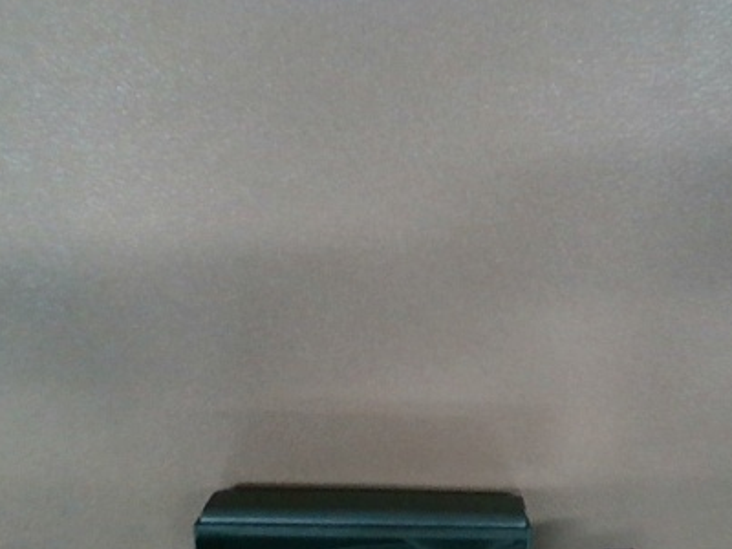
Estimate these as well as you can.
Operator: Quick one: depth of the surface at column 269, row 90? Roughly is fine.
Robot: Close to 0.15 m.
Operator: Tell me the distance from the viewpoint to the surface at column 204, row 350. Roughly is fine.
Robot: 0.16 m or so.
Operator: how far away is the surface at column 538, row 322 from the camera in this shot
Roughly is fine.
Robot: I'd say 0.15 m.
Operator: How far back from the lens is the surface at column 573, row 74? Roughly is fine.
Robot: Approximately 0.14 m.
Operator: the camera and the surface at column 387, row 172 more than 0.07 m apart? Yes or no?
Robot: Yes
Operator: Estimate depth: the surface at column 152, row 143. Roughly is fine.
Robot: About 0.15 m.
